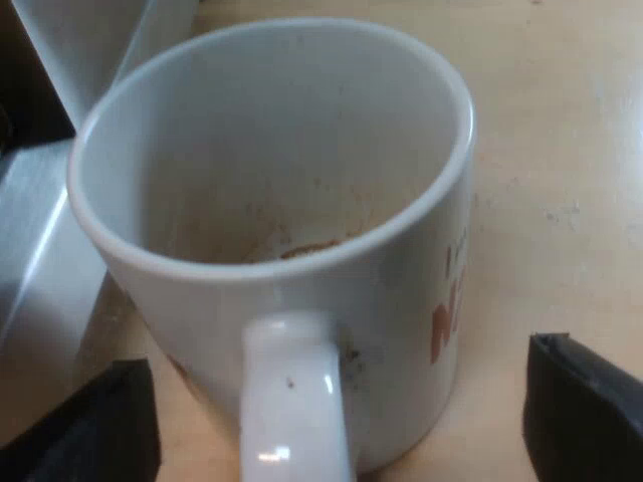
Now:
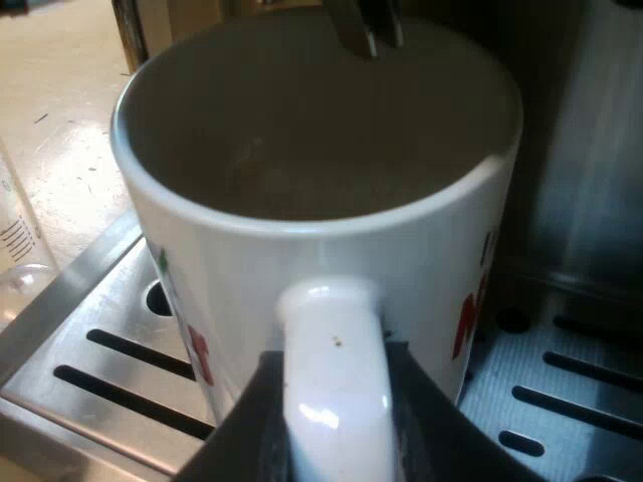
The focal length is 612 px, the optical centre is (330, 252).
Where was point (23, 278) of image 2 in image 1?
out of view
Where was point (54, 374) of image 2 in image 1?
out of view
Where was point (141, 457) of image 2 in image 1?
out of view
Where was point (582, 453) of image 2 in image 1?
out of view
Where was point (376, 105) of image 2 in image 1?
out of view
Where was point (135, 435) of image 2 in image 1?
out of view
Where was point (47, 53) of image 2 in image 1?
out of view
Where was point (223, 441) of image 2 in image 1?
on the gripper
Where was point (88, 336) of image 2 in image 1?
out of view
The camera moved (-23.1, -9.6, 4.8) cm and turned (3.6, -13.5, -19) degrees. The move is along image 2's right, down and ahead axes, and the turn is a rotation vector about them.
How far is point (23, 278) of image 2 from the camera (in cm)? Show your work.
Match in image 1: out of view, so can't triangulate
Depth by eye: about 27.0 cm
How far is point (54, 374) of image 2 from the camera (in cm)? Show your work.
Match in image 1: out of view, so can't triangulate
Depth by eye: about 19.7 cm
